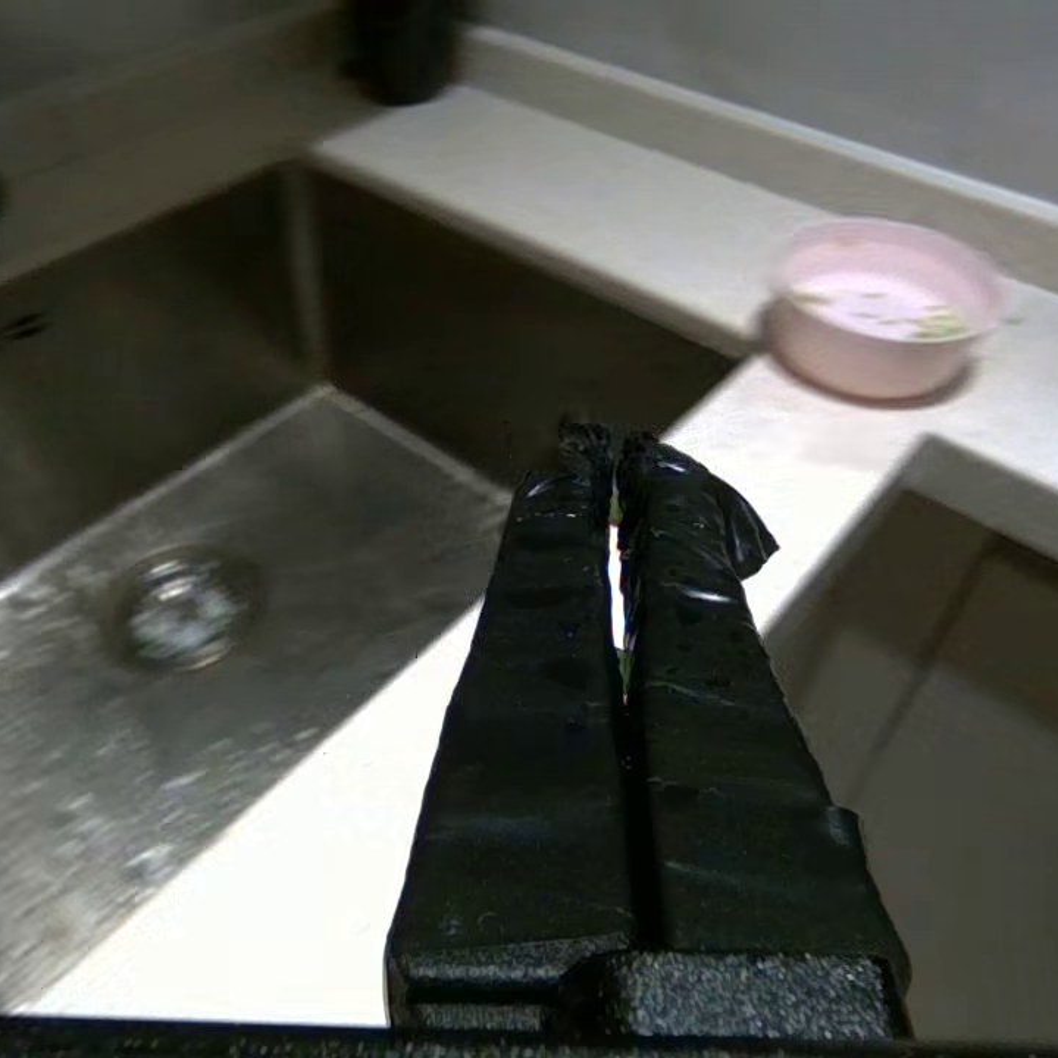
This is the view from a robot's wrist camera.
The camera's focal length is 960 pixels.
From the viewpoint of the camera, is the bowl at (886, 291) to the right or left of the drain at (188, 589)?
Right.

Where is the bowl at (886, 291) vertically in the frame compared to the drain at (188, 589), up or down?
Up.

Is the drain at (188, 589) narrow enough for a parallel gripper with a 0.07 m stroke?
No.

